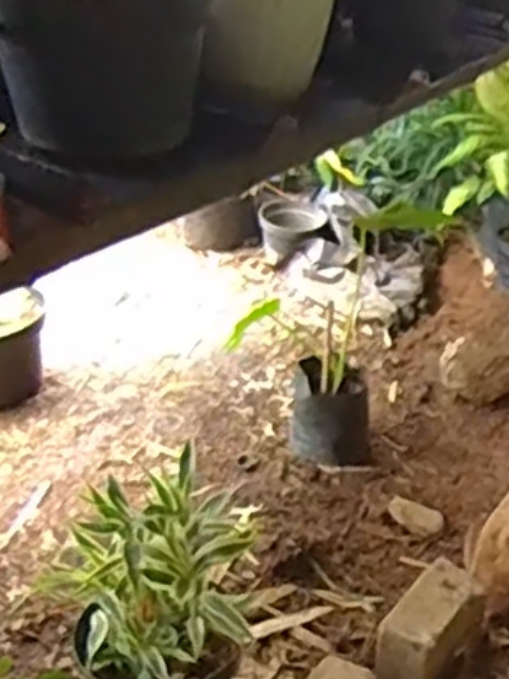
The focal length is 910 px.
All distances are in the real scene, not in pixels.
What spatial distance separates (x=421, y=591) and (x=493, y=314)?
43.94 inches

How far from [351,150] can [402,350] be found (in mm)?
604

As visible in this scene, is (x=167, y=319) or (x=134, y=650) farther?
(x=167, y=319)

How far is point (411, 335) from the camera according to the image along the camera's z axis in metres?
2.044

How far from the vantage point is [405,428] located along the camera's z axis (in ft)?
5.755

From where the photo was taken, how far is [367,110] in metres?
1.070

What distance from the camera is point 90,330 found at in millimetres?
2113

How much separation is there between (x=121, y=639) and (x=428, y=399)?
958 millimetres

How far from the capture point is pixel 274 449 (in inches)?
66.81

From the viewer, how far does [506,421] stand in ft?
5.811

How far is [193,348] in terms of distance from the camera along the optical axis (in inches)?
79.45

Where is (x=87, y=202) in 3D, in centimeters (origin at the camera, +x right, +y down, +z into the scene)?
(-13.0, -10.6, 72.5)

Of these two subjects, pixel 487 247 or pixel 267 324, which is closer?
pixel 267 324

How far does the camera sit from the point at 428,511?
4.930ft

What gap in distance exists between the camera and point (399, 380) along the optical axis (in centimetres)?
189.3

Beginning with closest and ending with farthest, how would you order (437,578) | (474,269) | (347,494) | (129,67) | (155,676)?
(129,67)
(155,676)
(437,578)
(347,494)
(474,269)

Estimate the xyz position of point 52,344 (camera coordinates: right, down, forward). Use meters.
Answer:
(-0.446, 0.013, 2.025)

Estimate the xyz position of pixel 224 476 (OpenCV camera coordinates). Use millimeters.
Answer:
(-54, 244, 1601)

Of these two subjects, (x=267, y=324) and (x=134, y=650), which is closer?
(x=134, y=650)

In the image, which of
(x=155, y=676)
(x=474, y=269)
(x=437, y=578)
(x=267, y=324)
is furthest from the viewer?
(x=474, y=269)

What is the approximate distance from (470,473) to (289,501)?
1.128 feet

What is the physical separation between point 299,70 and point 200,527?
0.540 m

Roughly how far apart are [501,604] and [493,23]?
2.660 feet
